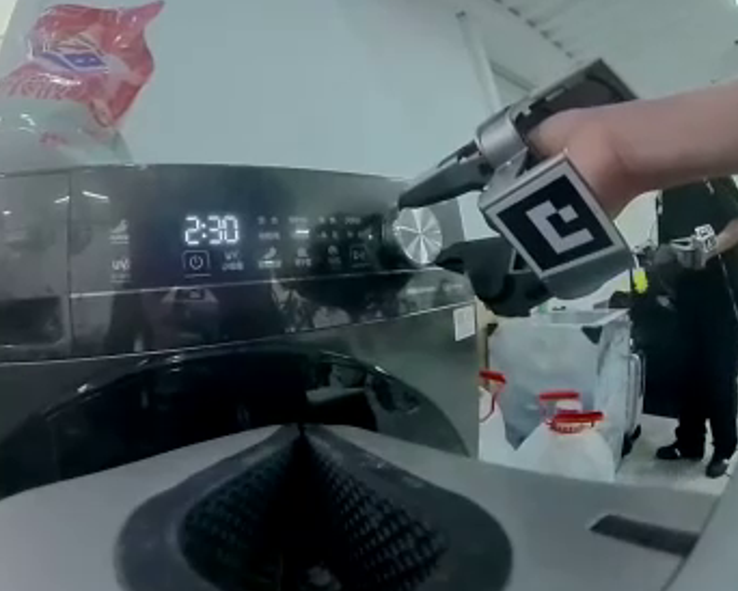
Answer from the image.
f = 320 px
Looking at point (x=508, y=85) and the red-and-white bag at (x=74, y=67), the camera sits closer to the red-and-white bag at (x=74, y=67).
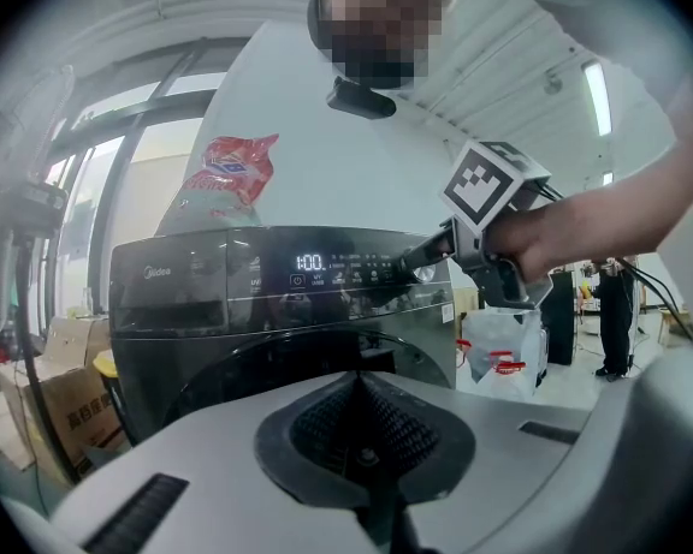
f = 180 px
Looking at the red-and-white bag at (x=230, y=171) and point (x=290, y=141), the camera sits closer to the red-and-white bag at (x=230, y=171).
